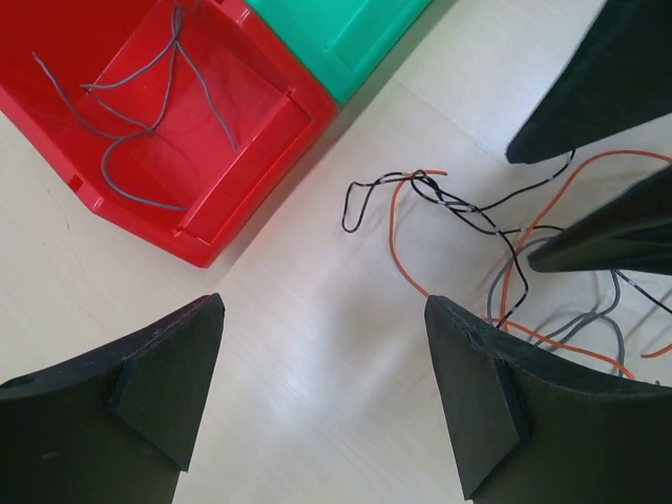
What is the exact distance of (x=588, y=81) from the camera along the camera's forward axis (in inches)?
5.49

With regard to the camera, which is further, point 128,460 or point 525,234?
point 525,234

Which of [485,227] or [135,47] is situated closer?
[485,227]

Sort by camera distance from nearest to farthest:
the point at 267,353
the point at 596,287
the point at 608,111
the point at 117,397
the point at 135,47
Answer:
the point at 117,397
the point at 608,111
the point at 596,287
the point at 267,353
the point at 135,47

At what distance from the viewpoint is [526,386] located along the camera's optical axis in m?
0.074

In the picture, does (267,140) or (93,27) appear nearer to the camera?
(267,140)

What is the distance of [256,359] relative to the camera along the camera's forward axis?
253mm

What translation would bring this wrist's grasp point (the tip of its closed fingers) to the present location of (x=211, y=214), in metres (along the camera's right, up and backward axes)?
(-0.063, 0.040, -0.073)

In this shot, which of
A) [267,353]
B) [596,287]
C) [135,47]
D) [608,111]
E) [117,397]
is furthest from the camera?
[135,47]

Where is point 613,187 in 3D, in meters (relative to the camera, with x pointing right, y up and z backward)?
(0.146, 0.038, -0.217)

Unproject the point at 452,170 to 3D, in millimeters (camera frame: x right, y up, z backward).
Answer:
(65, 50, -236)

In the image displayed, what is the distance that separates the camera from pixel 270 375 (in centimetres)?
25.0

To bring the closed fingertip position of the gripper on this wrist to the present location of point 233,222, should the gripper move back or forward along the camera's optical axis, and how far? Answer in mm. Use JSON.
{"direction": "forward", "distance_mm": 79}

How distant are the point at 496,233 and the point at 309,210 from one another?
110 mm

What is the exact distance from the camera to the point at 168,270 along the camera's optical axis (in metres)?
0.271

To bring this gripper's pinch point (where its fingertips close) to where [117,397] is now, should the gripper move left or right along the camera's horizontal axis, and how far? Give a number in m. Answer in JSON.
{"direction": "left", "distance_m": 0.039}

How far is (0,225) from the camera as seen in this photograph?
30.5 cm

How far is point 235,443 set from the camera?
0.252 m

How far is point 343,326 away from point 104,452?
17.2 cm

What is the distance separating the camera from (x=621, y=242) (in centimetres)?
13.0

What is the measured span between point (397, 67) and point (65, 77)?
212 mm

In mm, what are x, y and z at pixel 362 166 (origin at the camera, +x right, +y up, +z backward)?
(14, 55, -247)

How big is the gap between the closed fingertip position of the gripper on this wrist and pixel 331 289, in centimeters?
9.7

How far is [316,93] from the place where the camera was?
21.4 cm

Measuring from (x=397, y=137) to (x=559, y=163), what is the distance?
91mm

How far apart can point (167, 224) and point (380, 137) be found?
0.431 feet
